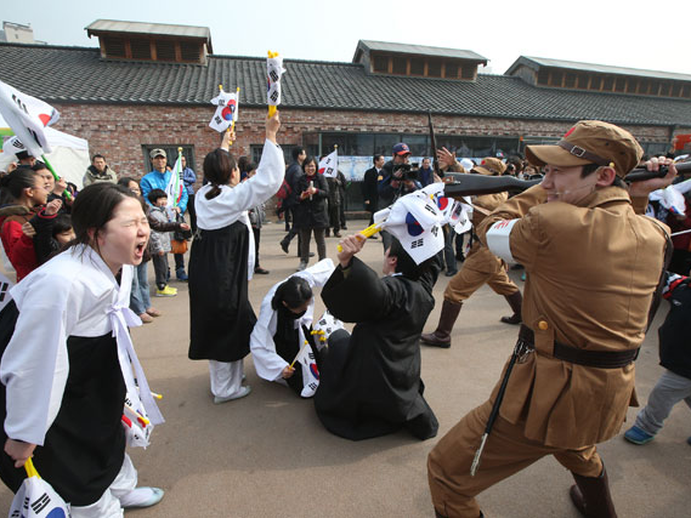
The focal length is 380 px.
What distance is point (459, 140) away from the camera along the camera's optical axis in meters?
14.0

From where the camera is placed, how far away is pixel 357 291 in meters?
1.96

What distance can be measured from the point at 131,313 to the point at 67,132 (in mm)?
12366

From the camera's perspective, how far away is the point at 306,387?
10.1 feet

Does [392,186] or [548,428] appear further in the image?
[392,186]

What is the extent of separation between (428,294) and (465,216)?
7.46 ft

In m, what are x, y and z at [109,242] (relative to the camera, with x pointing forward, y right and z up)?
(1.60, -0.98, 0.07)

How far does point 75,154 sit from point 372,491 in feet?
42.4

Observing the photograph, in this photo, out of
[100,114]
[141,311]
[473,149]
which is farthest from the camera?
[473,149]

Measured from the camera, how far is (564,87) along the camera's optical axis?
62.6 feet

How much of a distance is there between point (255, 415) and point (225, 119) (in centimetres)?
292

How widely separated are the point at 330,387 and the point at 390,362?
518 mm

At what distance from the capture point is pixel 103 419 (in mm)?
1685

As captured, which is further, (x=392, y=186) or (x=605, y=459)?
(x=392, y=186)

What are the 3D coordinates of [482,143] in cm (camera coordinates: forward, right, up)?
(1424, 507, 426)

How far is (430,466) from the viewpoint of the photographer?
1.77 metres

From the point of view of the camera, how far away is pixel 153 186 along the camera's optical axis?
5.89 meters

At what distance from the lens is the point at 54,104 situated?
11.1 m

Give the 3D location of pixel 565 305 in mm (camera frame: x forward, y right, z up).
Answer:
(1445, 824, -173)

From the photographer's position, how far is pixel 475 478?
1.64 m

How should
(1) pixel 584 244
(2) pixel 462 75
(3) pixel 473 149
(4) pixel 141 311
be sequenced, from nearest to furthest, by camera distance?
(1) pixel 584 244, (4) pixel 141 311, (3) pixel 473 149, (2) pixel 462 75

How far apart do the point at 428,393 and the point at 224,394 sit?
168 cm

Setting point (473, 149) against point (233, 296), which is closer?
point (233, 296)
